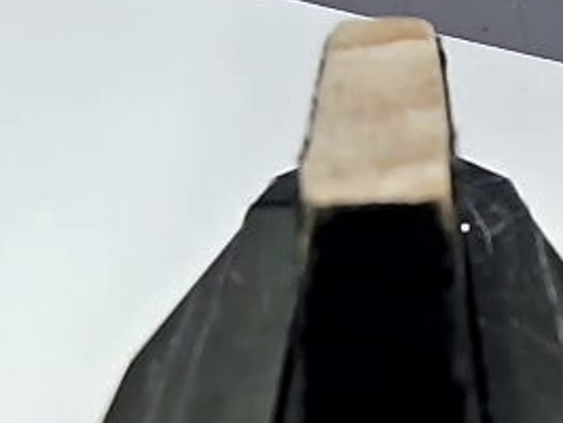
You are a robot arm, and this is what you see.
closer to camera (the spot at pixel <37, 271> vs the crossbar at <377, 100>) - The crossbar at <377, 100>
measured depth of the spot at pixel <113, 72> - 12.6 inches
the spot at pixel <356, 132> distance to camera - 2.6 inches
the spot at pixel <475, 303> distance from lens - 2.5 inches
